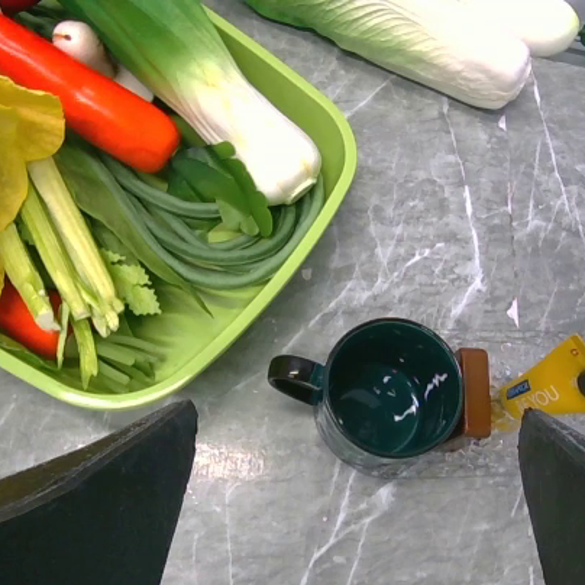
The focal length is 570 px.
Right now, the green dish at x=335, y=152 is 317 millimeters from the gripper tips.
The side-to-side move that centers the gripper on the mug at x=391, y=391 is 13 millimeters to the right.
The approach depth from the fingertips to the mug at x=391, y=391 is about 167 millimeters.
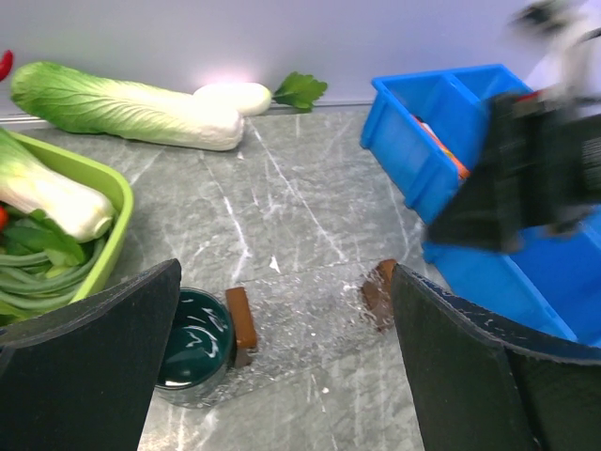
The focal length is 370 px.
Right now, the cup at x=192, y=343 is 278 millimeters from the gripper tips.
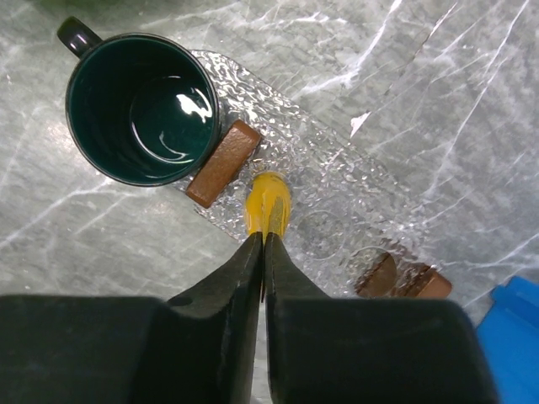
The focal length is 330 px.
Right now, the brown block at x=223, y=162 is 77 millimeters from the gripper tips.
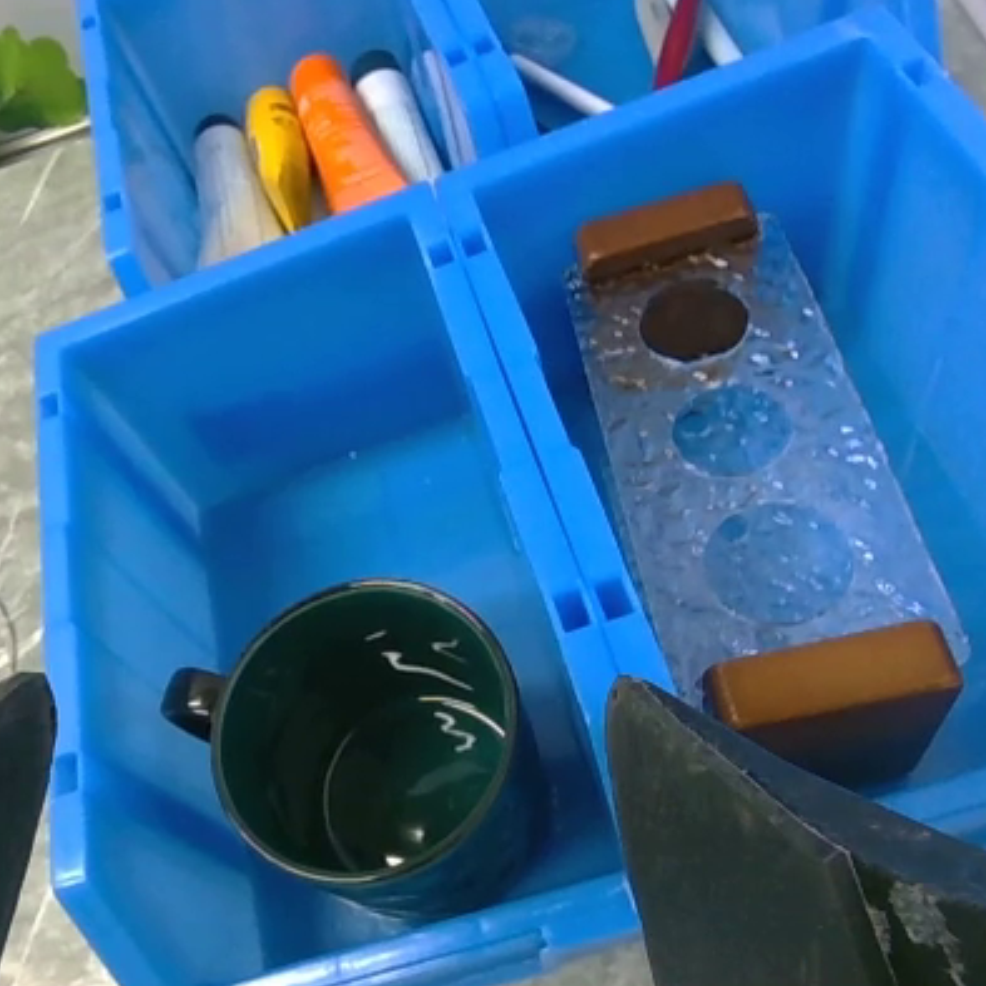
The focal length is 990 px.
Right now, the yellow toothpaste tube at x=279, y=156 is 376 millimeters from the gripper tips.
